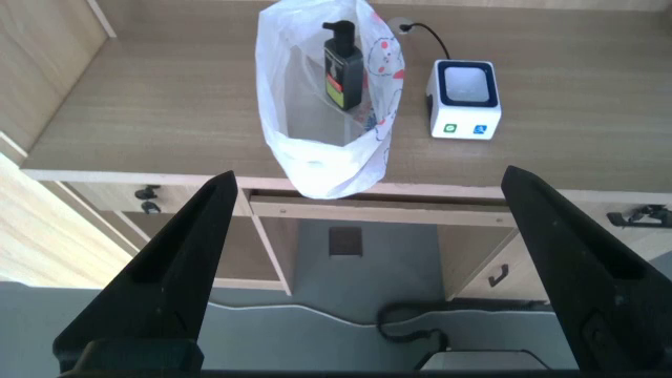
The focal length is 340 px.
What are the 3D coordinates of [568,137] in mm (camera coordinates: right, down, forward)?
(380, -95, 558)

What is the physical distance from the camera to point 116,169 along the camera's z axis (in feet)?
1.706

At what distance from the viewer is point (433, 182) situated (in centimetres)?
50.6

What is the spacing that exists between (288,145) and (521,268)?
0.667 metres

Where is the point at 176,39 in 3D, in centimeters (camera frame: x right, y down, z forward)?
(-31.2, -31.4, 69.9)

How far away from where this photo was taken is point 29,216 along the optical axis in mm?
689

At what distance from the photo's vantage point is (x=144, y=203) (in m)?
0.576

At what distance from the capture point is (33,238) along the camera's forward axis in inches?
30.98

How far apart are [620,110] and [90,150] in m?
0.868

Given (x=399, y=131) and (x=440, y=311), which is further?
(x=440, y=311)

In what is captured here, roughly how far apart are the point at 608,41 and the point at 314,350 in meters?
1.048

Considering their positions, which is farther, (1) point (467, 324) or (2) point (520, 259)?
(1) point (467, 324)

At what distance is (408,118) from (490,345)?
834mm

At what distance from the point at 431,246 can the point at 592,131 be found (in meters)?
0.735

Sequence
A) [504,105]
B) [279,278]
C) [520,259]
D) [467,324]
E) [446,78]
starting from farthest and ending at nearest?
1. [467,324]
2. [279,278]
3. [520,259]
4. [504,105]
5. [446,78]

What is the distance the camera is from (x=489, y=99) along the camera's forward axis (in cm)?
51.9

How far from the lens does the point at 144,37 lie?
700mm

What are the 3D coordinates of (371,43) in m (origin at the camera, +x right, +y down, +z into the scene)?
(0.064, -0.254, 0.583)

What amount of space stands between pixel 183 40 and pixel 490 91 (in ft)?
1.916

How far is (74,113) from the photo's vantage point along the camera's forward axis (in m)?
0.583

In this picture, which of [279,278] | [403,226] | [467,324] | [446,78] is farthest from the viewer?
[403,226]

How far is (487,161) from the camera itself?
1.738 feet

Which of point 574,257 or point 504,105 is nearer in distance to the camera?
point 574,257
